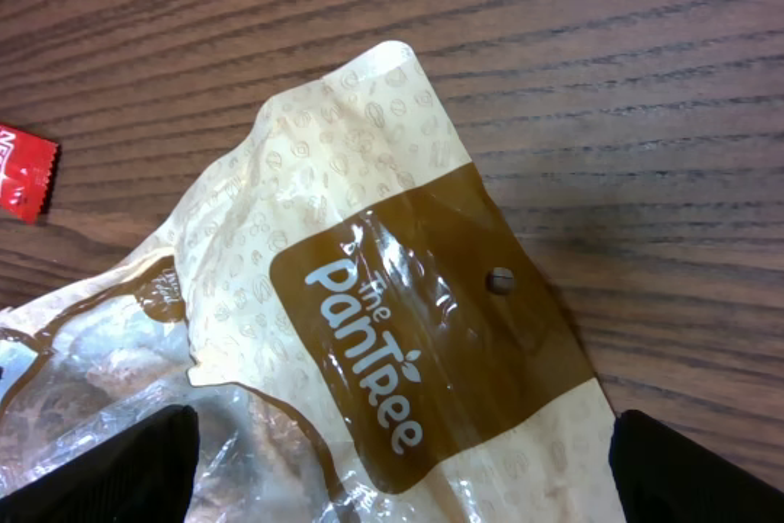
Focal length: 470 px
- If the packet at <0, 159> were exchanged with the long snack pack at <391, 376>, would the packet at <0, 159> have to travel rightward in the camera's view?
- yes
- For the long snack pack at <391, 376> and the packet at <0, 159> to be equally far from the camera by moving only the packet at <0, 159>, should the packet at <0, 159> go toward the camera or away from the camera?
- toward the camera
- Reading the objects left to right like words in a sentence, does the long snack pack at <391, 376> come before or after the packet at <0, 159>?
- after
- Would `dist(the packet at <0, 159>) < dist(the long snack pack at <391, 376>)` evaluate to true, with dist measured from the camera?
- no
